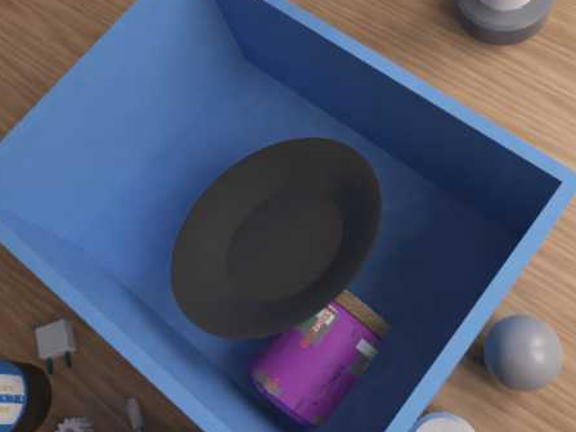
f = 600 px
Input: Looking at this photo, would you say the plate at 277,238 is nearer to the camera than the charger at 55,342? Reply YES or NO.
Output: YES.
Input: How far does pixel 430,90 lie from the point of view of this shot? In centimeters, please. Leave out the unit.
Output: 45.7
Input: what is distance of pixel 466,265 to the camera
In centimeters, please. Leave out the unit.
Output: 57.4
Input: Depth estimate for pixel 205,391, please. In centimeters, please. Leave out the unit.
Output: 46.3
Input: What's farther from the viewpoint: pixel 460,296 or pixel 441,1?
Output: pixel 441,1
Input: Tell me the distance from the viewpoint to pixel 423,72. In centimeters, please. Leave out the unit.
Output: 65.2
